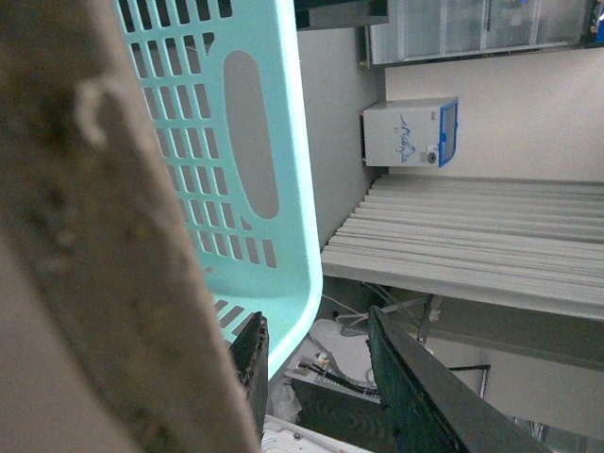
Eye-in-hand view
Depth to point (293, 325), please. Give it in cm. 25.3
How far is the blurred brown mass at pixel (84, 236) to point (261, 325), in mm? 54
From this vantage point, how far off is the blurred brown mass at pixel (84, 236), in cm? 4.7
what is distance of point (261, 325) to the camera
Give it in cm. 9.2
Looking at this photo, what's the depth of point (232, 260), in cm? 29.3
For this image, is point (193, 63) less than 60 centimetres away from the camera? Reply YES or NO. YES
